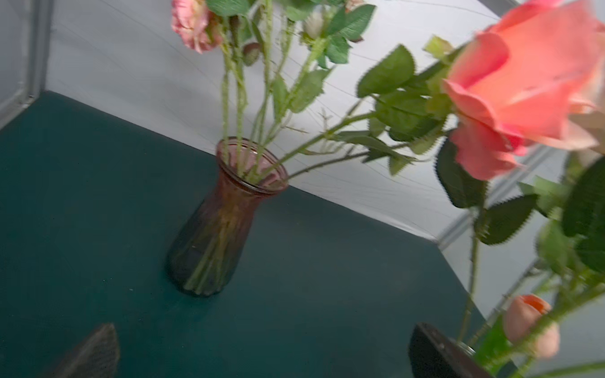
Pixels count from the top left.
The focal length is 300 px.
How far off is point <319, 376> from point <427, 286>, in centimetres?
~44.6 centimetres
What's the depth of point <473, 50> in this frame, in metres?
Looks like 0.151 metres.
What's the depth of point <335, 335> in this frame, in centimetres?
I'd estimate 54.0 centimetres.
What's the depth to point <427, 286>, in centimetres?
It's roughly 81.2 centimetres from the lens.
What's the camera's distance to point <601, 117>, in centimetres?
It's about 16.3 centimetres away.
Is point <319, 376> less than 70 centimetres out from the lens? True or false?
True.
